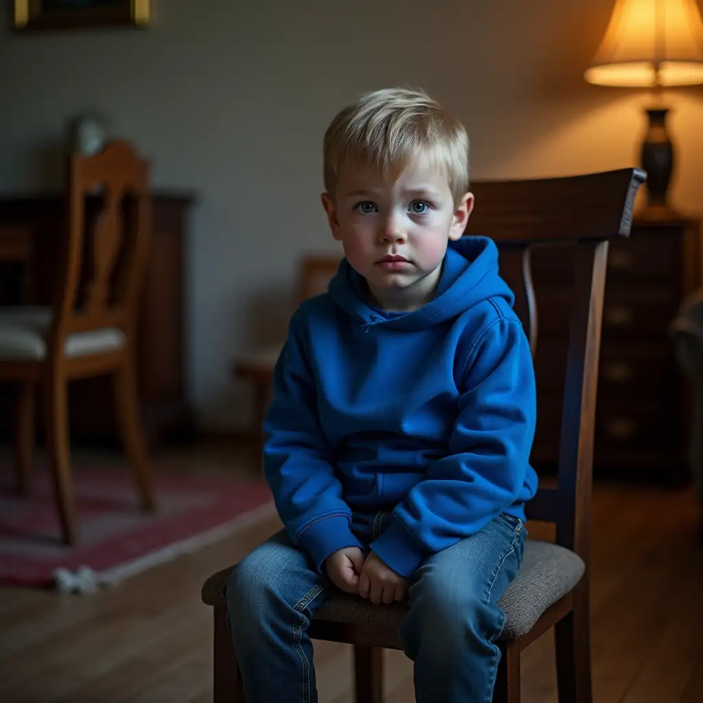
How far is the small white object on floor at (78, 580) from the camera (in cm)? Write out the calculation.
Endpoints: (55, 582), (98, 580)
Physical span ≈ 9.5 cm
Apparent span = sqrt((98 - 55)^2 + (582 - 580)^2) = 43 px
Focal length ≈ 1090 px
Distance from the camera = focal length * physical span / apparent span = 1090 * 9.5 / 43 = 240.8 cm
